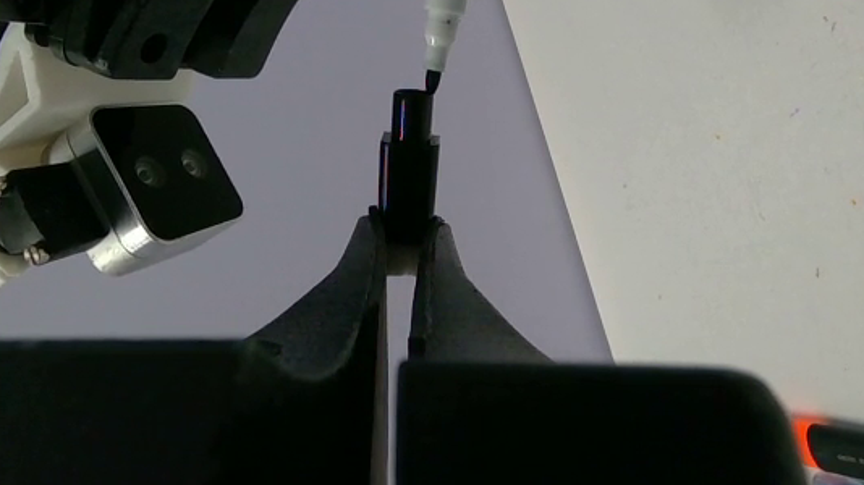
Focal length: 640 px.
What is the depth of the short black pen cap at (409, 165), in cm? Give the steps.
Actual size ≈ 1.2 cm
Edges: (381, 164), (436, 167)
Apparent size = √((436 - 381)² + (167 - 164)²) = 55 px
Distance from the camera = focal length × actual size / apparent size = 640 × 1.2 / 55 = 14.0 cm
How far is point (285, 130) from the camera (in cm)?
70.7
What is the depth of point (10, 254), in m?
0.16
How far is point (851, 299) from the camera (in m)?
0.34
